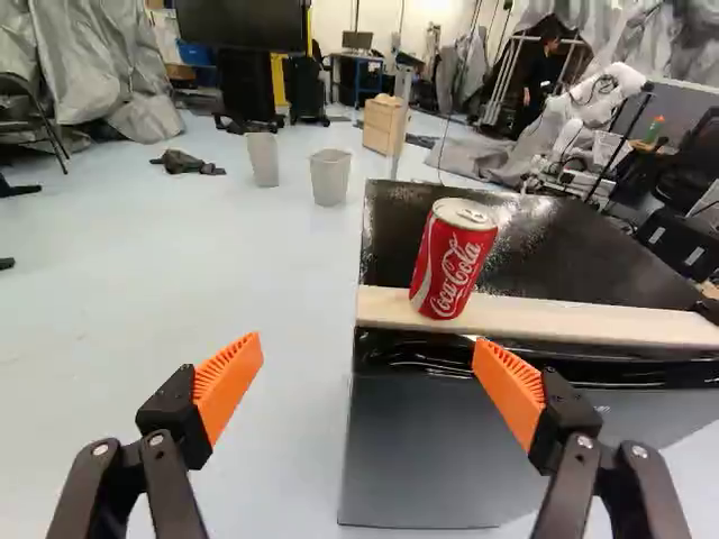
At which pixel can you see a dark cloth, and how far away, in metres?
[187,163], 2.449 metres

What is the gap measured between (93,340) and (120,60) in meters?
3.28

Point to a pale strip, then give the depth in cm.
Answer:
(574, 318), 29.0 cm

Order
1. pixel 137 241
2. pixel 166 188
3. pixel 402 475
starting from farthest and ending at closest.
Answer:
pixel 166 188
pixel 137 241
pixel 402 475

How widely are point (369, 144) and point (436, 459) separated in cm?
391.0

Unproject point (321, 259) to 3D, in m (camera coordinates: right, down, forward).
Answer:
(-0.301, -0.135, 1.650)

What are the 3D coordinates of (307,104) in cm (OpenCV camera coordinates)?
(-104.7, -291.4, 438.1)

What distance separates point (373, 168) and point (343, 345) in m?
2.52

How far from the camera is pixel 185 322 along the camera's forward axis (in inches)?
46.61

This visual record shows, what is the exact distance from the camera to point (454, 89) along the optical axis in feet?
21.58

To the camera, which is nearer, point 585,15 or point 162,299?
point 162,299

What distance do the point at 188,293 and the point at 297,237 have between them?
0.73 m

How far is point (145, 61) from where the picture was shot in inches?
113.91

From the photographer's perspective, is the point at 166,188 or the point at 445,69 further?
the point at 445,69

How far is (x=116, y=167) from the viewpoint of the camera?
2427 millimetres

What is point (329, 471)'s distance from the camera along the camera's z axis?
815mm

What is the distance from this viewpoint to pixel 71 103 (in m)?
2.26

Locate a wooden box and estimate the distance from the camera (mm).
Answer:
[385, 125], 3267 mm

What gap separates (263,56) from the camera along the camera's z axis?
3.25 m

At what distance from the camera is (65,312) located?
115.0cm
